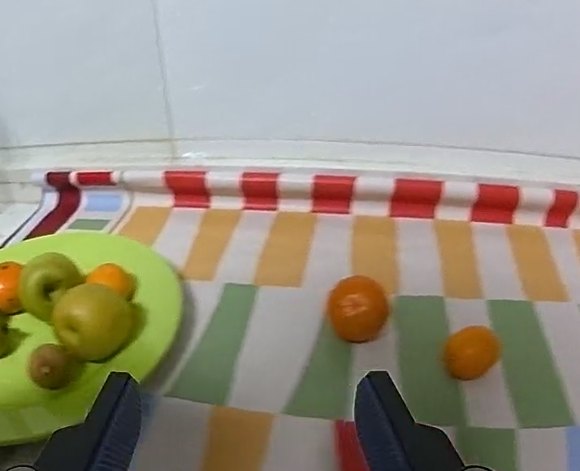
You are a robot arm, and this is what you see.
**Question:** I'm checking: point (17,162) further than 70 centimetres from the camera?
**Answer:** no

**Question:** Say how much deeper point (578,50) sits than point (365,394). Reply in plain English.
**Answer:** Roughly 25.1 centimetres.

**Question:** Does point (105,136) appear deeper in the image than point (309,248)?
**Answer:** yes

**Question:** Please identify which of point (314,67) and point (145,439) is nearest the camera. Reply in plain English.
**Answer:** Point (145,439) sits closer.

